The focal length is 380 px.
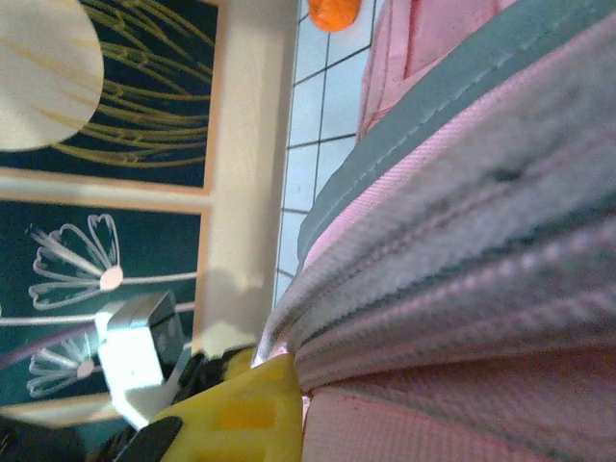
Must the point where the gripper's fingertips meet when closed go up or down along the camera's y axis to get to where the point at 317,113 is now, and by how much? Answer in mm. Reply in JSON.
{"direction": "up", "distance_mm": 207}

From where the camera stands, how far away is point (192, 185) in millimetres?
642

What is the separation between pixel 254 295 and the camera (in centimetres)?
71.7

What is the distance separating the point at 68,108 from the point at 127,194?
0.478ft

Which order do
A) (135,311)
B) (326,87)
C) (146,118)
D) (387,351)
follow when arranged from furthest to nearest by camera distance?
(146,118) > (326,87) > (135,311) > (387,351)

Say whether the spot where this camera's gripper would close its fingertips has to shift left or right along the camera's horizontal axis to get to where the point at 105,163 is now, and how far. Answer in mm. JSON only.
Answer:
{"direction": "left", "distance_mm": 312}

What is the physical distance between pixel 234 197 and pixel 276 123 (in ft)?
0.503

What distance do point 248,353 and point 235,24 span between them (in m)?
0.596

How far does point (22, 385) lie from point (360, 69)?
2.135 feet

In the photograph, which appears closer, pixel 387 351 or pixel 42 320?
pixel 387 351

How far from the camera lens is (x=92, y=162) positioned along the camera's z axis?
57.1 cm

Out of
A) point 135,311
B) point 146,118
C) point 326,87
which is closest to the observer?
point 135,311

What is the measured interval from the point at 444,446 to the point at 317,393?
0.98 inches

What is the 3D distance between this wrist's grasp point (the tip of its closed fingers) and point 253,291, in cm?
63.4

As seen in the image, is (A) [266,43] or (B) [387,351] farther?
(A) [266,43]

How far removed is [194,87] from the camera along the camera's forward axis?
24.67 inches

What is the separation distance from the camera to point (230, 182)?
2.203 feet

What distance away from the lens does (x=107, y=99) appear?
571 millimetres

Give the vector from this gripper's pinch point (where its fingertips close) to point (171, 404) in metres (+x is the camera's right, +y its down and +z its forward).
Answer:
(-0.083, 0.066, 0.131)

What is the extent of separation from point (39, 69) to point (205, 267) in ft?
1.234

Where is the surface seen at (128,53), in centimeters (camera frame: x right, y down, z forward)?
(-27.5, -27.8, 57.7)

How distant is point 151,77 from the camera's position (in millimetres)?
596

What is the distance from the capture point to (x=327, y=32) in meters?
0.521

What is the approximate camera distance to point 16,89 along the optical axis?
520mm

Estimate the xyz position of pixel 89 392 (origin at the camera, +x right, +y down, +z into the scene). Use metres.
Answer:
(-0.348, 0.251, 0.602)

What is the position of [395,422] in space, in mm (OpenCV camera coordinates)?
(14, 30, 60)

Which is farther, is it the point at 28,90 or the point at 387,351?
the point at 28,90
